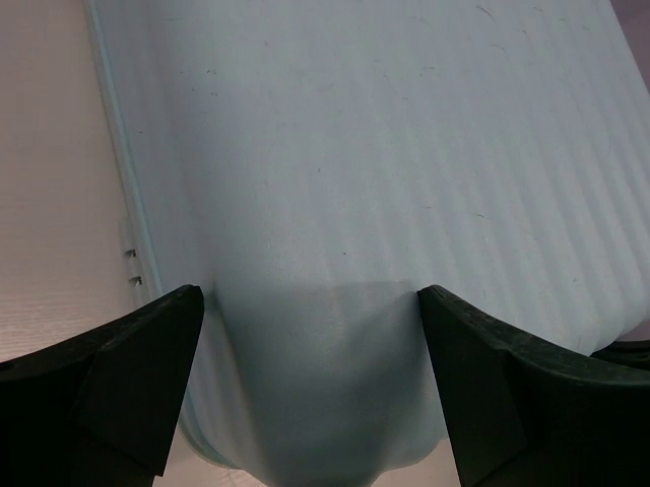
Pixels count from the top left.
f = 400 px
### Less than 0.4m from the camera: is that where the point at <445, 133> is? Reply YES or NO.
YES

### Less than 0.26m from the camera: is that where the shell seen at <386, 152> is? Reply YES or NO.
YES

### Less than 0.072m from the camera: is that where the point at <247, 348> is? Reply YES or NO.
NO

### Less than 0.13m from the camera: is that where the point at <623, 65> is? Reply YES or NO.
NO

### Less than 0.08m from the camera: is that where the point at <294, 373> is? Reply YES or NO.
NO

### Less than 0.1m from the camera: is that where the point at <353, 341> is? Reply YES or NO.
NO

